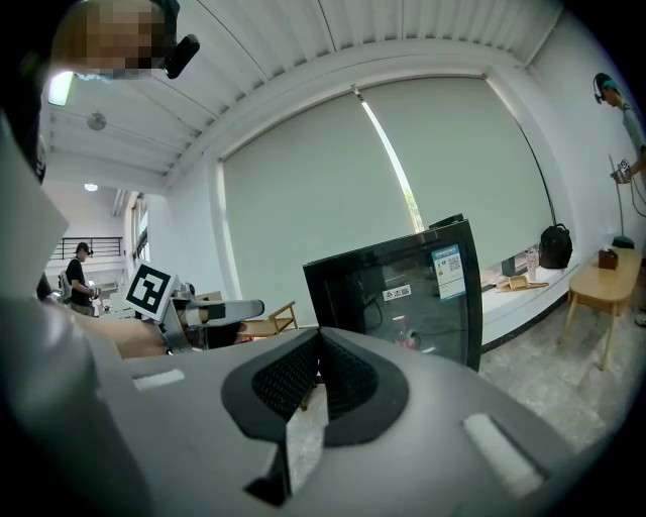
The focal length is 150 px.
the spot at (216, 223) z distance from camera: 137.9 cm
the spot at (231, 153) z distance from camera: 147.8 cm
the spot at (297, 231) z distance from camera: 125.5 cm
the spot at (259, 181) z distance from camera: 135.5 cm
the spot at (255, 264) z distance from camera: 138.8 cm
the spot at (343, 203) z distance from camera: 114.3 cm
